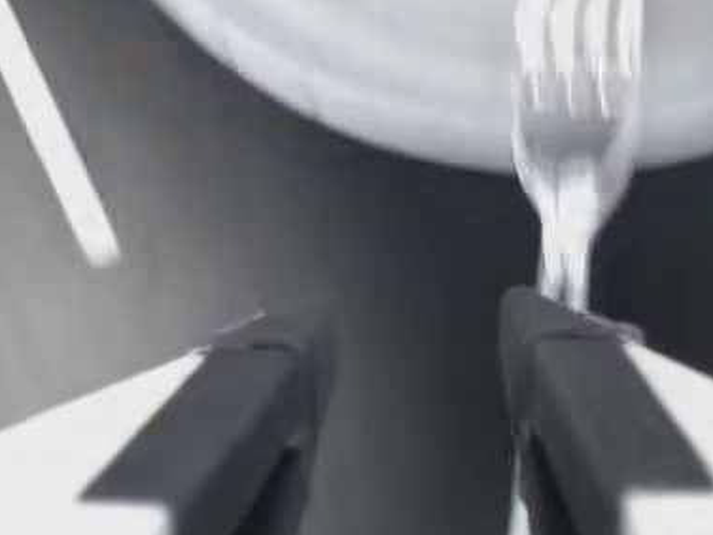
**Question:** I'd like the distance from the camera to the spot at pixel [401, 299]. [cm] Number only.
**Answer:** 25.9

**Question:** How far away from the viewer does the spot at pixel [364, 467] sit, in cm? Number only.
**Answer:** 26.9

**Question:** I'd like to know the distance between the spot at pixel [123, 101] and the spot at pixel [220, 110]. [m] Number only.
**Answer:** 0.023

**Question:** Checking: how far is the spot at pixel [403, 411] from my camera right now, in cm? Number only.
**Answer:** 26.3

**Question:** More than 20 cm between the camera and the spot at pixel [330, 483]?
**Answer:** yes

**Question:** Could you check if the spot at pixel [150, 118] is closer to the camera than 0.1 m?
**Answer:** no

